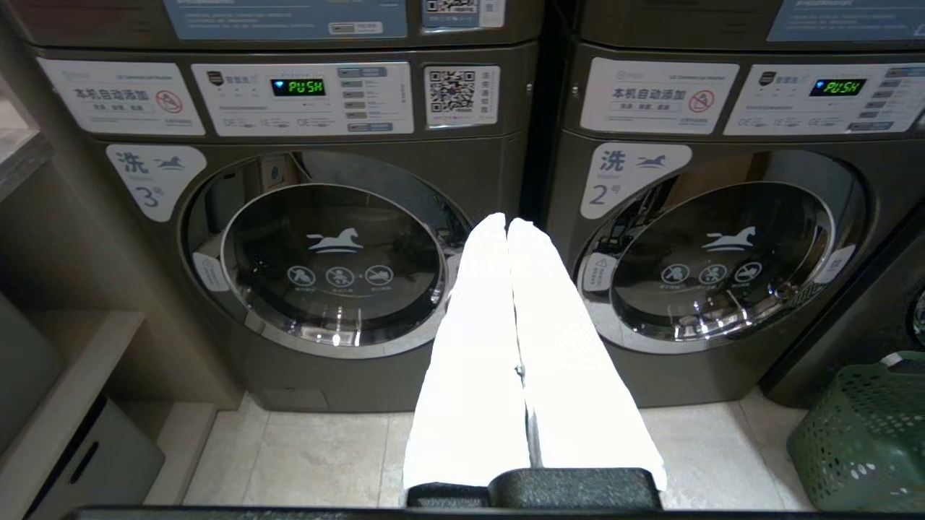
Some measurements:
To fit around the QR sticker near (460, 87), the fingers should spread 9.7 centimeters.
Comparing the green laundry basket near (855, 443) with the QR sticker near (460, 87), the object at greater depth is the green laundry basket.
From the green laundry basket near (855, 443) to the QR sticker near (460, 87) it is 111.6 centimeters.
